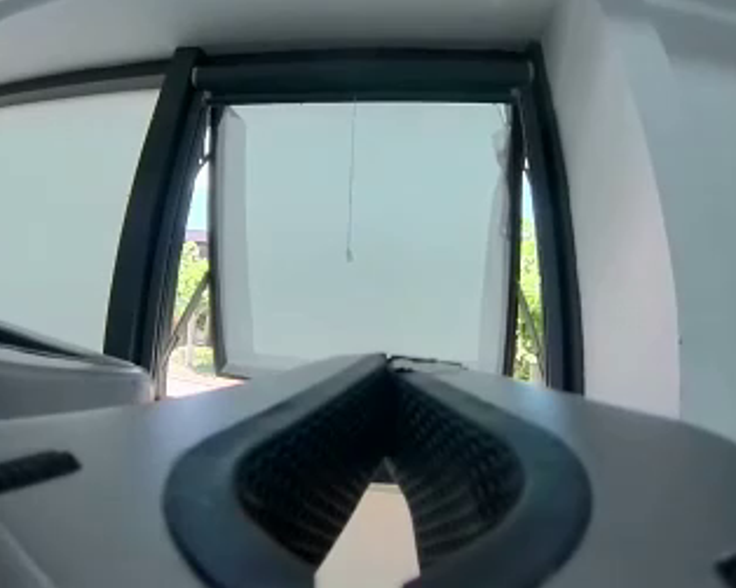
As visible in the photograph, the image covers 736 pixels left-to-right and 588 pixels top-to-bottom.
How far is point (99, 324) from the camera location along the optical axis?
92.8cm

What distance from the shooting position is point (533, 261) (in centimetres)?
81.4

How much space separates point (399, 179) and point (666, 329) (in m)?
0.677

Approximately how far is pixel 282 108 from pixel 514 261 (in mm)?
744

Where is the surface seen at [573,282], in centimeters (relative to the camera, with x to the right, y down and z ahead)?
(39.9, -0.5, 64.6)

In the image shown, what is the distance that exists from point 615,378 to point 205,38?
116.3cm

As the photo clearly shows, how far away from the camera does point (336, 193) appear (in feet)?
2.963

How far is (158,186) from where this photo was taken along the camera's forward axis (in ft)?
2.374

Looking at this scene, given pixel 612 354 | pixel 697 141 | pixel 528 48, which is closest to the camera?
pixel 697 141

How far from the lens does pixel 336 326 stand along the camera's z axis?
1003 millimetres

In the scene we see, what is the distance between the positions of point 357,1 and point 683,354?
86.3 centimetres

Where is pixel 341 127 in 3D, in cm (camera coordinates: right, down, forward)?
(-7.6, -43.0, 85.5)

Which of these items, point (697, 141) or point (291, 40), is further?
point (291, 40)

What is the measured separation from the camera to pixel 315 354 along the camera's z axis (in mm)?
1031

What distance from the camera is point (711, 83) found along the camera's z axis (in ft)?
1.439

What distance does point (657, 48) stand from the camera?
0.385 m

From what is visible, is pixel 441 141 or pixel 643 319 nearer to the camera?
pixel 643 319

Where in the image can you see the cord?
(350, 183)
